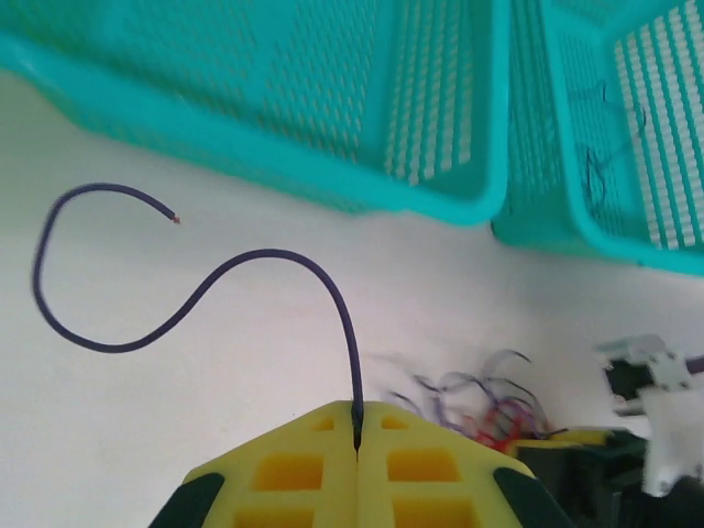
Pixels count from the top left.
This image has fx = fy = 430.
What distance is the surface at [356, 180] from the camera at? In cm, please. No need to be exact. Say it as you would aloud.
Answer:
nineteen centimetres
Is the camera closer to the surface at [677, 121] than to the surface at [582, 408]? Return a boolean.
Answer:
false
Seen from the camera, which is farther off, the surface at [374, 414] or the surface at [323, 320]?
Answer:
the surface at [323, 320]
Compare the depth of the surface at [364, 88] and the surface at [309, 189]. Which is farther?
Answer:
the surface at [364, 88]
